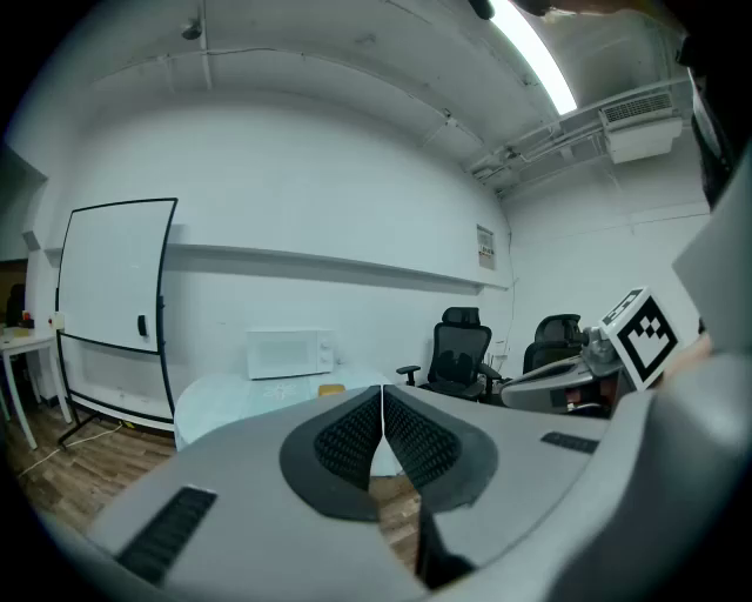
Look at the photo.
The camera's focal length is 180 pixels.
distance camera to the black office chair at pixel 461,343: 138 centimetres.
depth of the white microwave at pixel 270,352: 79 centimetres.
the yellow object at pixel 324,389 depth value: 72 centimetres.
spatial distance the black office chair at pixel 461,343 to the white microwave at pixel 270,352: 137 centimetres.
